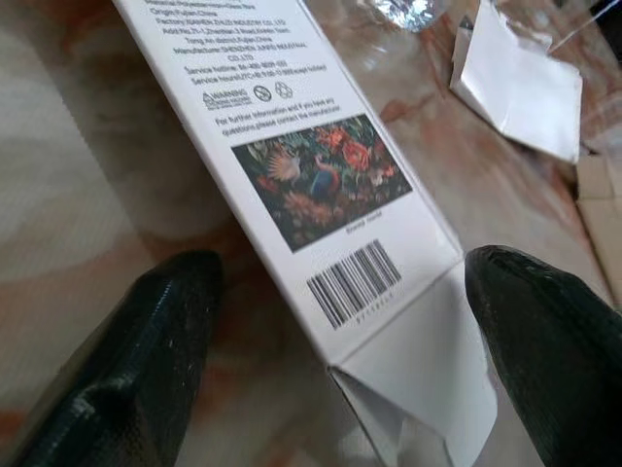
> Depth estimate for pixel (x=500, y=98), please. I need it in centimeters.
24.7 cm.
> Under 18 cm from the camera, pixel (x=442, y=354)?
yes
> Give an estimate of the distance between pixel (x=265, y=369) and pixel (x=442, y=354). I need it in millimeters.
Looks like 45 mm.
